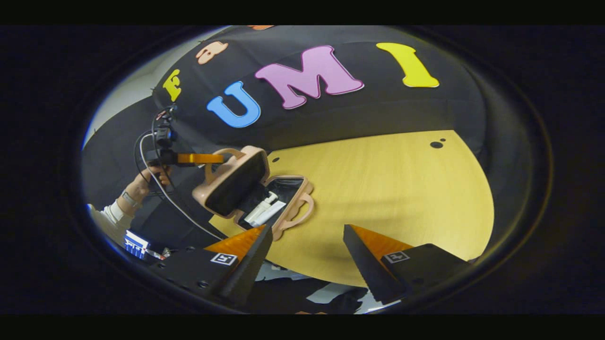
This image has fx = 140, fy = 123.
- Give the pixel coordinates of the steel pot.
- Not visible
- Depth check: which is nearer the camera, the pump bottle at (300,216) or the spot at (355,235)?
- Pump bottle not found
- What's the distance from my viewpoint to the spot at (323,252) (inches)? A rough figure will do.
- 13 inches
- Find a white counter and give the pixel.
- Not in view
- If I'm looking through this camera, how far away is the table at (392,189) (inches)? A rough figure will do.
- 14 inches
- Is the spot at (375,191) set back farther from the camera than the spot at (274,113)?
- Nope
